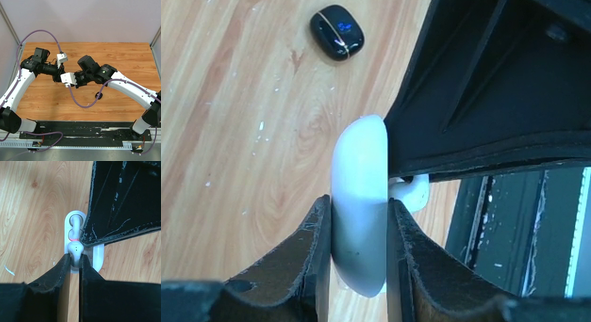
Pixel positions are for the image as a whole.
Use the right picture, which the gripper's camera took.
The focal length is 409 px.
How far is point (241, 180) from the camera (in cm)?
36.5
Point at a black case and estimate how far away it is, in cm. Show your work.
Pixel: (338, 32)
Edges: (321, 10), (352, 55)
Span in pixels = sqrt((352 - 321)^2 + (55 - 10)^2) = 55 px
Physical span: about 5.2 cm
Depth = focal length * physical span / span in pixels = 409 * 5.2 / 55 = 38.7 cm
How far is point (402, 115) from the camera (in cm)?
14.6
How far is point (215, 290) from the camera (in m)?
0.037
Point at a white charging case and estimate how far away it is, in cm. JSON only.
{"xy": [362, 166], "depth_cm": 13.9}
